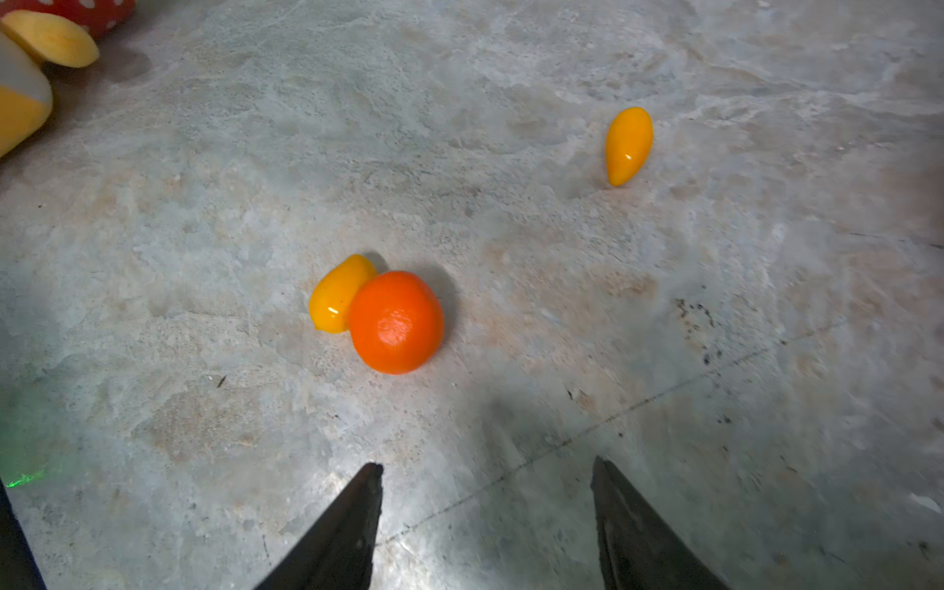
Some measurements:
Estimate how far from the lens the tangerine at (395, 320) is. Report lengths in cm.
14.2 centimetres
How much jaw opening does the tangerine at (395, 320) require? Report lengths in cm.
4.0 centimetres
